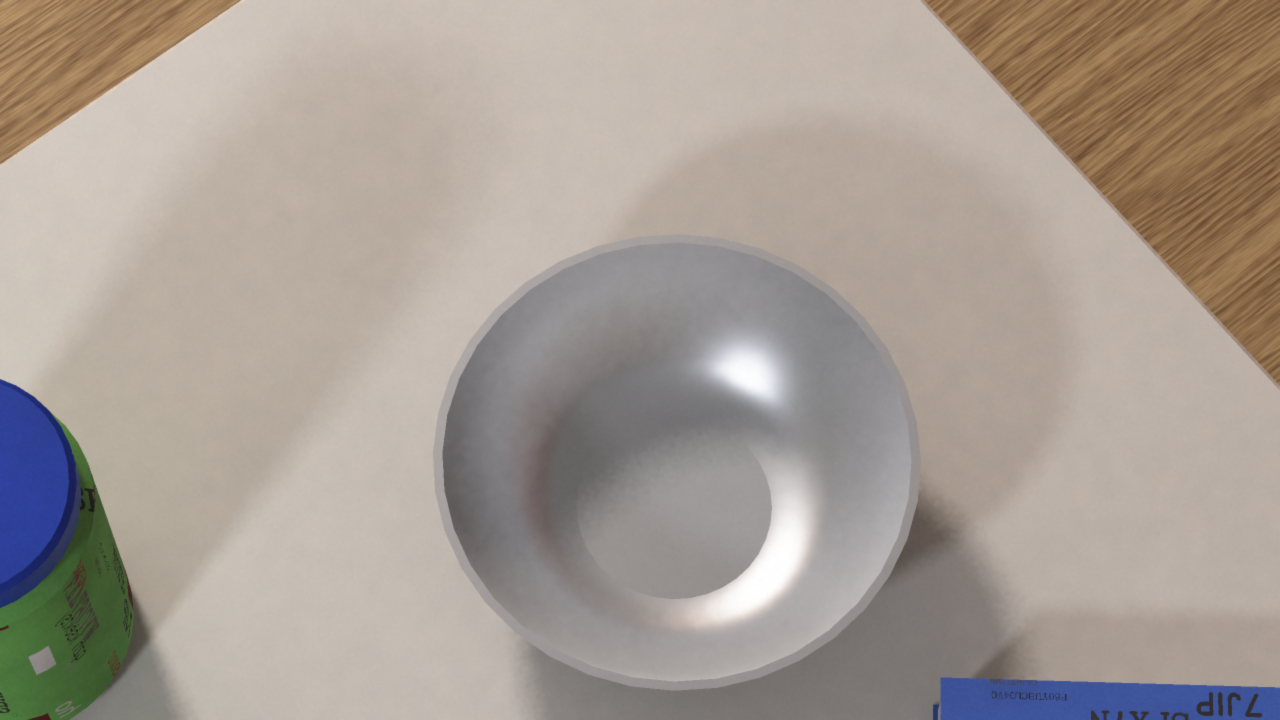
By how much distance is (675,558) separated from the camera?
1.250 metres

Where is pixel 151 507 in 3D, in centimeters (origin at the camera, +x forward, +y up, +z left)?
(125.9, -4.9, 16.1)

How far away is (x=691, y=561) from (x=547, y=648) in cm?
7.9

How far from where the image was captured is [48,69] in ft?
6.671

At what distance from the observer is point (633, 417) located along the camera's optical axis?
1268 millimetres

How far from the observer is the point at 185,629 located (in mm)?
1243

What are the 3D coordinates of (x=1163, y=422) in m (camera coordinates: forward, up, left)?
(1.274, -0.021, -0.175)

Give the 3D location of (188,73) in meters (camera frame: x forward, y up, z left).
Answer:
(1.319, 0.099, 0.156)

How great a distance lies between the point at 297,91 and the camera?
131.7 cm

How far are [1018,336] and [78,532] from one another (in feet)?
1.099

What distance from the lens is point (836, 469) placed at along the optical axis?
49.21 inches

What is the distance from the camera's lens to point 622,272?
49.18 inches

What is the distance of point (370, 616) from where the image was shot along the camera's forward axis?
4.085ft

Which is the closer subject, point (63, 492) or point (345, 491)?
point (63, 492)

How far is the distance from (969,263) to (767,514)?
0.116 m

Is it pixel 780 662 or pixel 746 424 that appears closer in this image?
pixel 780 662

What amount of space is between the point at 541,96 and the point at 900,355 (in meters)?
0.155

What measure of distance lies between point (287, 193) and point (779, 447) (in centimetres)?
19.1

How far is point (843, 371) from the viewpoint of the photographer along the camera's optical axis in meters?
1.246

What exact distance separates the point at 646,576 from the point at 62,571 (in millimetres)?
208
